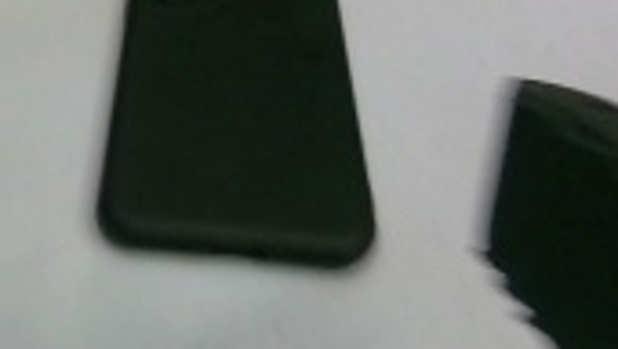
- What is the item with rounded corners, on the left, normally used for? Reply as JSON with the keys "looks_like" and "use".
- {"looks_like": "phone or phone case", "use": "making calls and using apps, or protecting a phone if it is only a case"}
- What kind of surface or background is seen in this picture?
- A plain, pale grey surface
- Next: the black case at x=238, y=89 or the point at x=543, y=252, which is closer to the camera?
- The point at x=543, y=252.
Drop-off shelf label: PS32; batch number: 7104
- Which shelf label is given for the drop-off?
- PS32
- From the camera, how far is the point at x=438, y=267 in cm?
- 23.5 cm.
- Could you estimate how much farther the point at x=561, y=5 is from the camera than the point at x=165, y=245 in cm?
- 12.2 cm.
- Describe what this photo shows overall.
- A dark, flat object with rounded corners, which looks like a phone or a phone case, lies on a plain pale background. At the right edge is part of another dark object with a jagged lower edge, probably a gripper finger. The picture is blurry and there is little else in view.
